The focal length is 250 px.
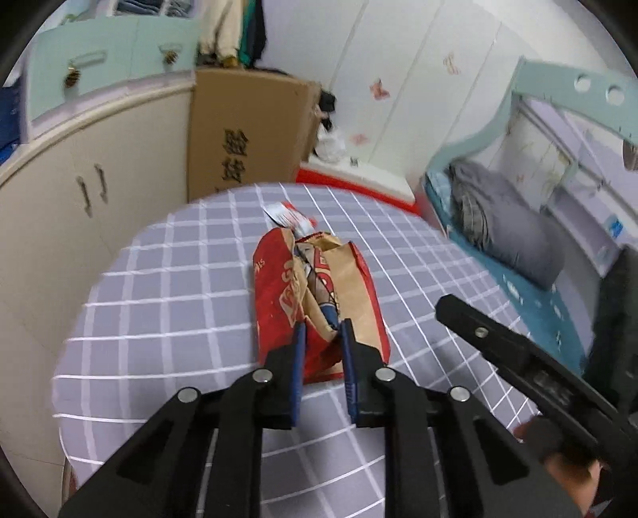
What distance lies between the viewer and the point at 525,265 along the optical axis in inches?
39.38

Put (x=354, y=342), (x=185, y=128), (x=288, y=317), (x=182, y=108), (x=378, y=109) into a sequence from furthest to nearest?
(x=378, y=109)
(x=185, y=128)
(x=182, y=108)
(x=288, y=317)
(x=354, y=342)

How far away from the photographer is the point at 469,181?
114.2 centimetres

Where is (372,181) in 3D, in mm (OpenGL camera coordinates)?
(284, 468, -1284)

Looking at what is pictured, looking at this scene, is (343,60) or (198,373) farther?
(343,60)

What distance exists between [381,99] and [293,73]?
21.49 inches

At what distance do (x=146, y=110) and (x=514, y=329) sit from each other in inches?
40.57

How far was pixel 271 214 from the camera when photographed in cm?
28.9

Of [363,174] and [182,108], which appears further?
[363,174]

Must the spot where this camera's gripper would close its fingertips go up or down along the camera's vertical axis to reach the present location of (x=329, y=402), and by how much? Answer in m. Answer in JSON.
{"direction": "down", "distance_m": 0.065}

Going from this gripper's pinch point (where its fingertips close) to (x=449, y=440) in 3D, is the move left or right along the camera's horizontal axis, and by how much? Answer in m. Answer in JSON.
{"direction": "right", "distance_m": 0.036}

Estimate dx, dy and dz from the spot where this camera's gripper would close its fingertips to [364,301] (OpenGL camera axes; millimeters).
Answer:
(28, 13, -20)

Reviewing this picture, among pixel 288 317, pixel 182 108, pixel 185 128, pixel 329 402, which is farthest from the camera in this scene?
pixel 185 128

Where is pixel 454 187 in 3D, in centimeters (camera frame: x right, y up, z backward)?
(77.9, 46.0, -122.5)

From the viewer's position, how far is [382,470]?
12.7 cm

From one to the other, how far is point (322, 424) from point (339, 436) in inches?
0.61

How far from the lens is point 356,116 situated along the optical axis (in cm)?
129.2

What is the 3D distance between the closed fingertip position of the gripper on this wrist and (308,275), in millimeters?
32

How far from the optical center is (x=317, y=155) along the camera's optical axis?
1295 millimetres

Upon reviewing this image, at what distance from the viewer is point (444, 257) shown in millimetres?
342

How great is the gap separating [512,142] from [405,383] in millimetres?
1928

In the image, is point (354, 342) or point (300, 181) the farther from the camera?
point (300, 181)

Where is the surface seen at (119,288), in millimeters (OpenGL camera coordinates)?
(-179, -20, -164)

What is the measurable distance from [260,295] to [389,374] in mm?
98

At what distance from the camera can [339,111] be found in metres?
1.28

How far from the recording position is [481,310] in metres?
0.28

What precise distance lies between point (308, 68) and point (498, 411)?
1.62 m
